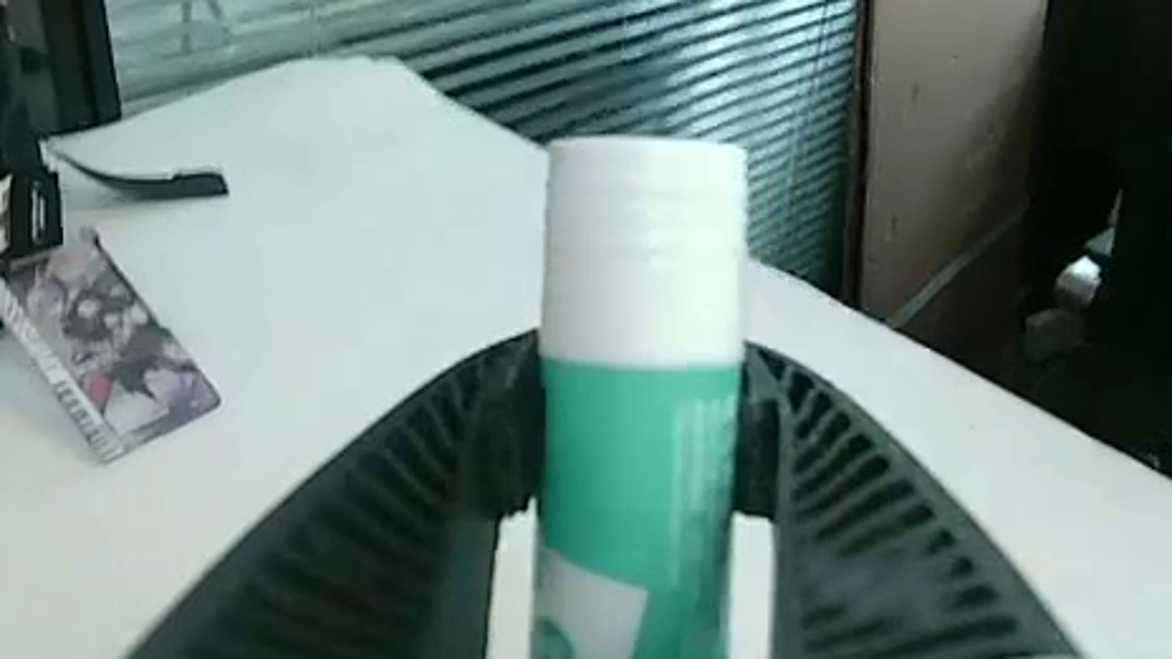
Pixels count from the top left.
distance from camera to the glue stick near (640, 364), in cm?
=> 12.3
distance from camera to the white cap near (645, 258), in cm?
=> 12.4
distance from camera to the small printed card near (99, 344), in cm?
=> 47.7
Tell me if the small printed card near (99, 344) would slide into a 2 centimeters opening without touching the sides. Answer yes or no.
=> No
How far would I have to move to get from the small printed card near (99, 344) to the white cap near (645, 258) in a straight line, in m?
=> 0.428
